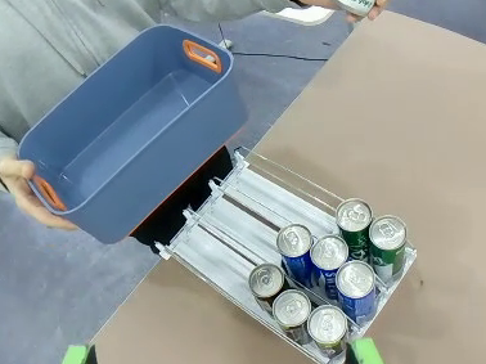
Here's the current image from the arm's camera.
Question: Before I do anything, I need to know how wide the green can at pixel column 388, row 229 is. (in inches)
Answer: 1.8 in

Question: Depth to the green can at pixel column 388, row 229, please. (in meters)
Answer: 0.595 m

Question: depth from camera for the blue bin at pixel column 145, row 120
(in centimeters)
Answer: 73.4 cm

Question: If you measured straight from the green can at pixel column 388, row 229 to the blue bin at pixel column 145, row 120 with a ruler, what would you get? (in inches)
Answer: 16.2 in

